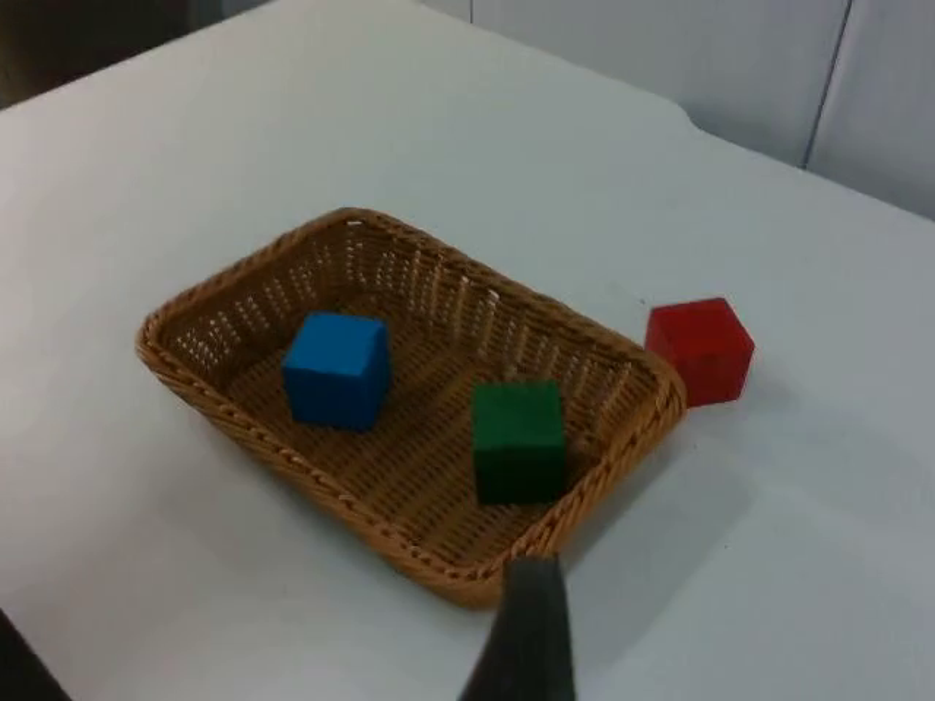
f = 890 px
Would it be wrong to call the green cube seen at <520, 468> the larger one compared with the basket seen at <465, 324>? yes
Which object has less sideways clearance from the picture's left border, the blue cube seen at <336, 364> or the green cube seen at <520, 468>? the blue cube
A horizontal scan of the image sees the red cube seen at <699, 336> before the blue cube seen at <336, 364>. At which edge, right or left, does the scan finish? left
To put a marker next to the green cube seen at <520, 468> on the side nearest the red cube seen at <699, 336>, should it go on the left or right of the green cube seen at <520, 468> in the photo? right
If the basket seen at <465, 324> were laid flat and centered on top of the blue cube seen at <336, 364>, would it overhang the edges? yes
